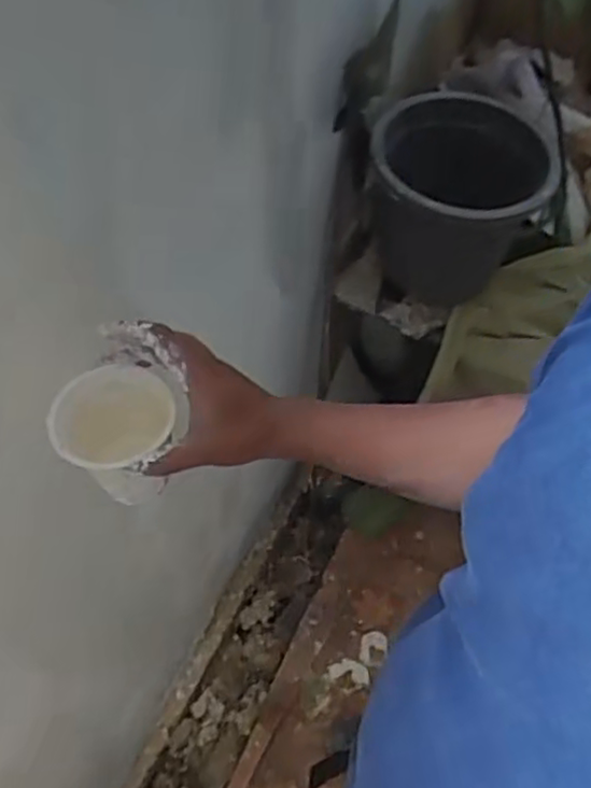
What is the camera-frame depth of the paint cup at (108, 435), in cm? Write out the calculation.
Edge pixels: (45, 423), (188, 423)
Physical size parallel to the image plane ≈ 11.2 cm
Size in the image = 188 - 45 = 143 px
Focal length ≈ 720 px
Distance from the camera = focal length * physical size / size in the image = 720 * 11.2 / 143 = 56.4 cm
